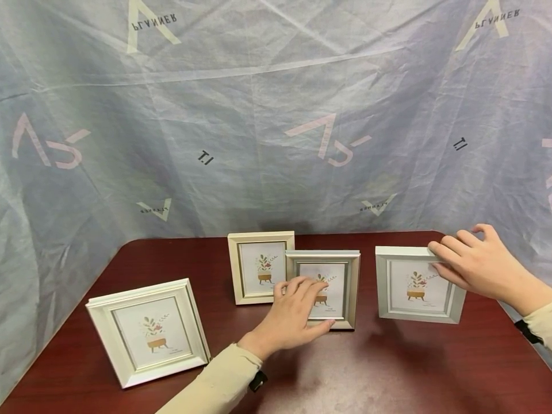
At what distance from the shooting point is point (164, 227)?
0.877 meters

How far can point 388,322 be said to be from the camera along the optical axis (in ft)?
1.917

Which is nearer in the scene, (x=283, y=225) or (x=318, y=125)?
(x=318, y=125)

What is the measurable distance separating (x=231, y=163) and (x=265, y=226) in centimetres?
25.7

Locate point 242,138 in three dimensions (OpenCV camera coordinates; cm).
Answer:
(-7.2, -16.7, 60.9)

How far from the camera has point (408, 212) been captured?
2.635 ft

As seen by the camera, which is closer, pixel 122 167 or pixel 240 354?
pixel 240 354

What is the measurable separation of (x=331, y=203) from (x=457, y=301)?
0.407 m

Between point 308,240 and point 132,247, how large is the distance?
52.7 cm

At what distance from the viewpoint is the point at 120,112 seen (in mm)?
609

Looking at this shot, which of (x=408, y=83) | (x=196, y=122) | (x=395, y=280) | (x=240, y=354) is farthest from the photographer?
(x=196, y=122)

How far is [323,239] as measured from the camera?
2.834 ft

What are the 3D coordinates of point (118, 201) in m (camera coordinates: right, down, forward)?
(-0.426, -0.015, 0.805)

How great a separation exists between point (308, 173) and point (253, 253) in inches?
9.84

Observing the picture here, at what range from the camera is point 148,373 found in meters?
0.531

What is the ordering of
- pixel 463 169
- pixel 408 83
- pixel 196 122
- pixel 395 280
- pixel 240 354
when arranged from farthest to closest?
pixel 463 169 > pixel 196 122 > pixel 408 83 > pixel 395 280 > pixel 240 354

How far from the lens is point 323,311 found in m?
0.579

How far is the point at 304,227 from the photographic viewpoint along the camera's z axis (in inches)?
32.98

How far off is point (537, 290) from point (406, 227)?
0.567 m

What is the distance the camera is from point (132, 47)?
52.3 centimetres

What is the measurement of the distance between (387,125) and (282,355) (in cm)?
59.3

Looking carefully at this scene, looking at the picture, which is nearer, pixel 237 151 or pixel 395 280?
pixel 395 280

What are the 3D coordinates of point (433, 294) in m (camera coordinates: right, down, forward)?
(0.275, 0.170, 0.445)
